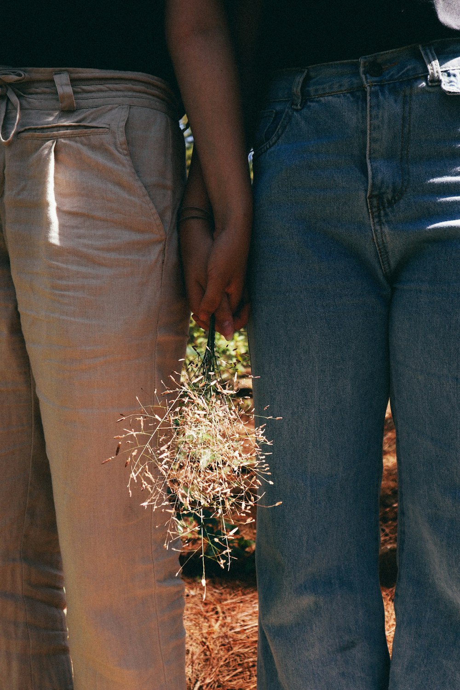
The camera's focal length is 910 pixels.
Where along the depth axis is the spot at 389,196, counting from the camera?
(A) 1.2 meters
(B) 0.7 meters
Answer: (A)
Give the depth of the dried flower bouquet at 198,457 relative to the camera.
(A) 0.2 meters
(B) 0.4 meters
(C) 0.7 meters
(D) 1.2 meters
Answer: (D)
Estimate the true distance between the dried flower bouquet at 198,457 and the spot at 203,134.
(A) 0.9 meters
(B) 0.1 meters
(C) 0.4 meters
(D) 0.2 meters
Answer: (C)
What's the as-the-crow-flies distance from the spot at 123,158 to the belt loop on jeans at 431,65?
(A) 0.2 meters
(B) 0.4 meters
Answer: (B)
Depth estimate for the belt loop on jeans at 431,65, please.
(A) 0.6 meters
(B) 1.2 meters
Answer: (B)
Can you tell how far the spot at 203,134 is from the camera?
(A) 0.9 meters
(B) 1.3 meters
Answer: (B)
